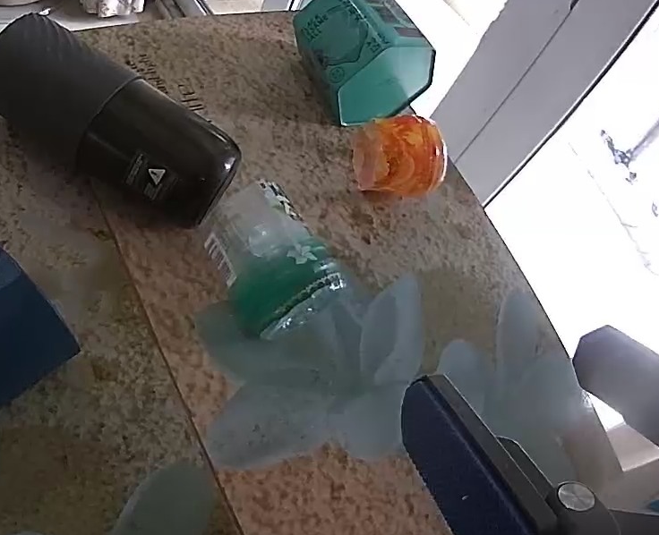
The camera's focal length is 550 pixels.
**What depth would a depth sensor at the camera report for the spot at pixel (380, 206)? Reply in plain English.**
The estimated depth of the spot at pixel (380, 206) from the camera is 447 mm.

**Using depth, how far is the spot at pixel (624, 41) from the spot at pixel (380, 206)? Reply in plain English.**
The spot at pixel (624, 41) and the spot at pixel (380, 206) are 439 mm apart.

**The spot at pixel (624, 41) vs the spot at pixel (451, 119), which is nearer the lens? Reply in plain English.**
In the depth comparison of the spot at pixel (624, 41) and the spot at pixel (451, 119), the closer one is the spot at pixel (624, 41).

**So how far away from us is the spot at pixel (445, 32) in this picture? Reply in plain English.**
The camera is separated from the spot at pixel (445, 32) by 2152 mm.

